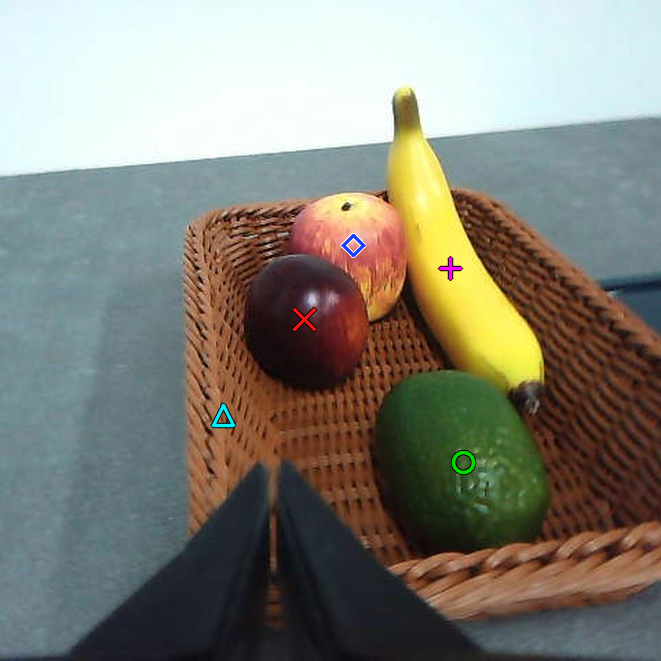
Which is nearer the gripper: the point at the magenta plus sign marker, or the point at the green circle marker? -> The point at the green circle marker, it's closer.
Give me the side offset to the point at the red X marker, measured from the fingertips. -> Best guess: 14 millimetres right.
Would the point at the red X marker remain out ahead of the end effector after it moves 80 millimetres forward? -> yes
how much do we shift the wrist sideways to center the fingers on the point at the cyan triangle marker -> Best guess: 20 millimetres left.
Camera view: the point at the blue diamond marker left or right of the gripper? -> For the point at the blue diamond marker, it's right.
